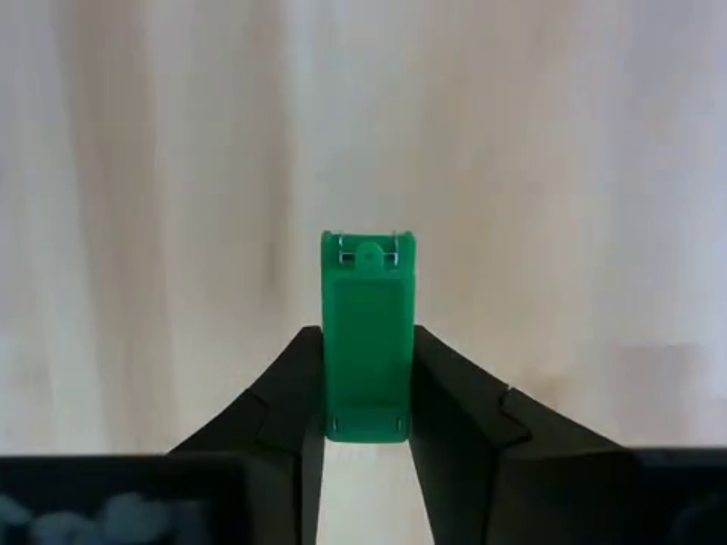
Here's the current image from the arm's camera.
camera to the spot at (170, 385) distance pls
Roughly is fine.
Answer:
Depth: 17 centimetres.
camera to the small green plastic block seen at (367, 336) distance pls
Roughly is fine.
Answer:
Depth: 9 centimetres.
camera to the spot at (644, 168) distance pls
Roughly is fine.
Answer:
Depth: 16 centimetres.
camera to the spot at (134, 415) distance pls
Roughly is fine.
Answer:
Depth: 17 centimetres.
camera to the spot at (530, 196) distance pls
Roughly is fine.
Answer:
Depth: 16 centimetres.
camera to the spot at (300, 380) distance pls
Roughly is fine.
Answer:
Depth: 8 centimetres.
